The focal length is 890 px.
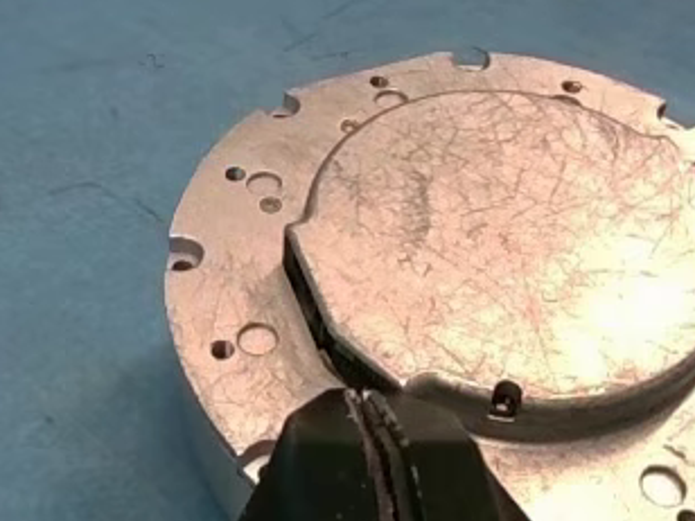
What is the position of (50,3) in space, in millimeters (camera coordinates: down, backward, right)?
(-77, -267, -89)

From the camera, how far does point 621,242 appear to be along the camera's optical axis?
12.4cm

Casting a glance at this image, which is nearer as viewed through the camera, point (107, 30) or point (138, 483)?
point (138, 483)

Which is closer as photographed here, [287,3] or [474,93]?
[474,93]

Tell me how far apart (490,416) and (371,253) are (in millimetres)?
27

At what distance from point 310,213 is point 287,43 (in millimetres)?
156

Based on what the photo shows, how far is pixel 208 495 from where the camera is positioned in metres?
0.135

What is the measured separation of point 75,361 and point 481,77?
8.5cm

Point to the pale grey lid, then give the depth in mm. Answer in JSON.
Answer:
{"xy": [522, 244], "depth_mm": 122}

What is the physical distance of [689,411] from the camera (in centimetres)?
11.4

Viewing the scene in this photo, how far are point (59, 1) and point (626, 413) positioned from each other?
220mm

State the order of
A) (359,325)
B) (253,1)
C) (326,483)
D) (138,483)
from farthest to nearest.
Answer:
(253,1) → (138,483) → (359,325) → (326,483)

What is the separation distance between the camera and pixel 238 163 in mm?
140

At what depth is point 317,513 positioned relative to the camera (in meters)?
0.069

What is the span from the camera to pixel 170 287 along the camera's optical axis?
12.3 centimetres

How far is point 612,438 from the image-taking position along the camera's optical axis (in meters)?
0.110

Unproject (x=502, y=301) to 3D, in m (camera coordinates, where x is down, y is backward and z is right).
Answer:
(0.005, -0.116, 0.020)

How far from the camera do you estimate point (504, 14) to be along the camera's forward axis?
0.314 meters
